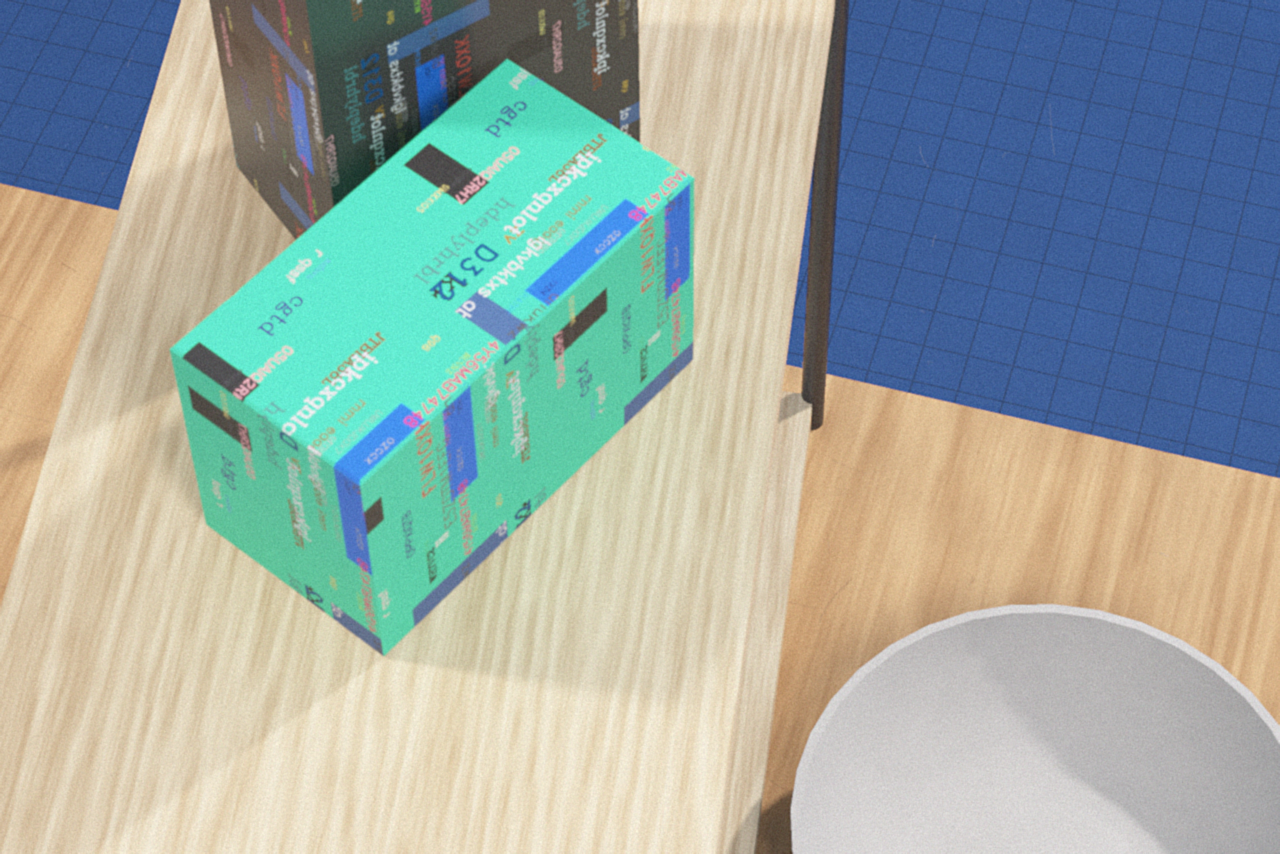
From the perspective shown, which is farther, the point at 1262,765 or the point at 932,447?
the point at 932,447

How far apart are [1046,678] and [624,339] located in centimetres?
27.8

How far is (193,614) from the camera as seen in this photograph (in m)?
0.819

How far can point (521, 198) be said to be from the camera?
0.800 m

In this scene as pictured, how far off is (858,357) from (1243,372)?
10.08 inches

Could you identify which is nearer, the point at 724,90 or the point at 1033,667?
the point at 724,90

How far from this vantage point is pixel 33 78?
232.6cm

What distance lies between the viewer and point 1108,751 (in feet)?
3.421

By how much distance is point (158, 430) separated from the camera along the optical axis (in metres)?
0.853

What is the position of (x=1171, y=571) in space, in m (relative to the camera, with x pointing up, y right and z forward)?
(-0.049, 0.180, 1.098)

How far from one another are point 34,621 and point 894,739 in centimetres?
32.1

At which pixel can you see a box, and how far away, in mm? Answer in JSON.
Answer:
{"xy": [440, 352], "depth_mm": 772}

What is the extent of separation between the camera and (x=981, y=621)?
40.62 inches

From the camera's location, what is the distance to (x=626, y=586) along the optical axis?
0.823m

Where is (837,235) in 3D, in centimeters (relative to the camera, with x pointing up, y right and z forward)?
(13.2, 13.6, 223.4)

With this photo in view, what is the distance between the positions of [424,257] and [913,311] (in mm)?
1426

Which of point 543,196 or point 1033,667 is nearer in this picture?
point 543,196

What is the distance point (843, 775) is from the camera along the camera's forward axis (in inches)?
40.09
